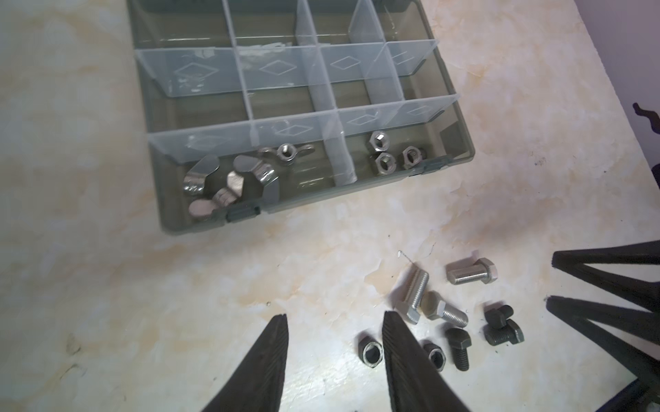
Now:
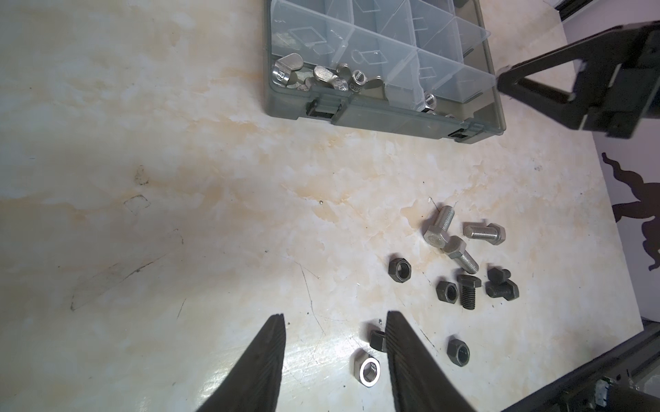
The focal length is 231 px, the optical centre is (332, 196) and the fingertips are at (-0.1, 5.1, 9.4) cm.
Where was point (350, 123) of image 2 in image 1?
[286, 207]
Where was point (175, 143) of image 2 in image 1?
[101, 297]
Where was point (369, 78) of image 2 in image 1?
[299, 148]
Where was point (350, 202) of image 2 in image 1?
[302, 290]
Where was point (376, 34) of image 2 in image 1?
[282, 116]
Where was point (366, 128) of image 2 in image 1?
[308, 203]
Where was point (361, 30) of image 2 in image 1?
[263, 121]
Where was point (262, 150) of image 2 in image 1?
[194, 270]
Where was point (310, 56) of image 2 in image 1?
[227, 150]
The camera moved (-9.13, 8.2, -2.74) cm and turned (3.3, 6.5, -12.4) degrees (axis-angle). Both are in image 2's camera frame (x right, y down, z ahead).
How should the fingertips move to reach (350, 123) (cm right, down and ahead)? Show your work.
Match in image 1: (286, 207)
Lens distortion: small
Without the rotation = (286, 207) rotated by (-3.3, -6.5, 12.4) degrees = (255, 207)
Shift in x = 255 - 350 = -95 px
Pixels from centre = 255 - 332 = -77 px
Depth = (focal length * move right - pixels from centre * move ahead) / shift = (231 * (-9.13) - (-77) * (-2.74)) / (-95) = (-2109.03 - 210.98) / (-95) = -2320.01 / (-95) = 24.4 cm
Right of the camera: about 1.8 cm
Down from the camera: about -7.2 cm
Offset = (right, down, depth) - fingertips = (1.8, -7.2, 24.4) - (-0.1, 5.1, 9.4) = (1.9, -12.3, 15.0) cm
Between the fingers? no
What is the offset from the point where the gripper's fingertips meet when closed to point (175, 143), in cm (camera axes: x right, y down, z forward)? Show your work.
Match in image 1: (101, 297)
Lens distortion: small
Without the rotation = (101, 297) rotated by (-3.3, -6.5, 12.4) degrees = (13, 264)
Shift in x = 13 - 175 = -162 px
Pixels from centre = 13 - 332 = -319 px
Depth = (focal length * move right - pixels from centre * move ahead) / shift = (231 * (-9.13) - (-319) * (-2.74)) / (-162) = (-2109.03 - 874.06) / (-162) = -2983.09 / (-162) = 18.4 cm
Right of the camera: about -12.6 cm
Down from the camera: about -4.0 cm
Offset = (right, down, depth) - fingertips = (-12.6, -4.0, 18.4) - (-0.1, 5.1, 9.4) = (-12.5, -9.1, 9.0) cm
Between the fingers? no
